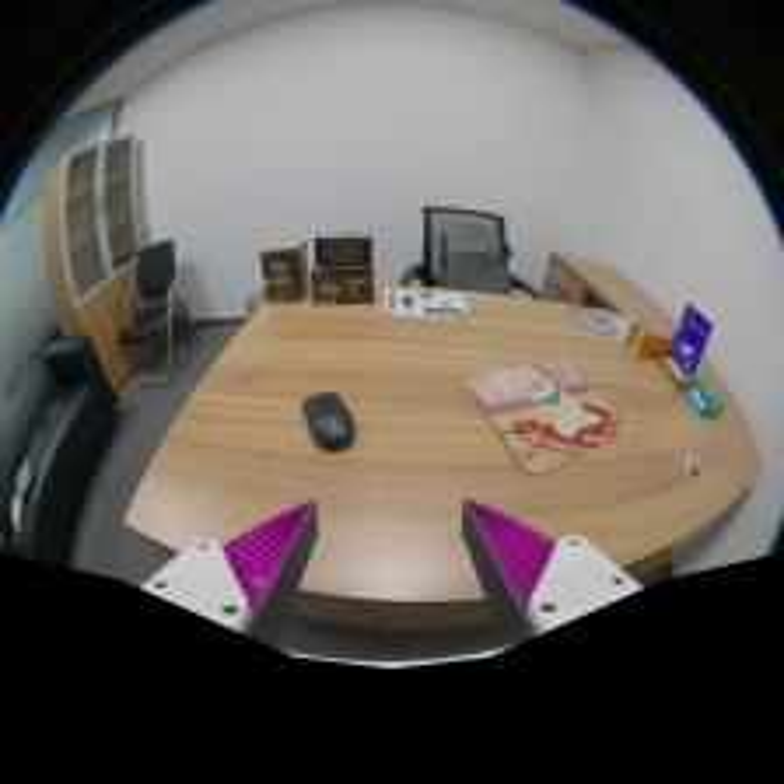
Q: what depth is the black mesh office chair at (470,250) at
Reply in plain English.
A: Looks like 125.5 cm.
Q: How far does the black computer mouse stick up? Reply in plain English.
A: It stands 3.1 cm high.
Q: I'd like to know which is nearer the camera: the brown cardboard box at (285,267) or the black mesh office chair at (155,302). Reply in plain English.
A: Looks like the brown cardboard box.
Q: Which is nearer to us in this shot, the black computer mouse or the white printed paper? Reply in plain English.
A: That's the black computer mouse.
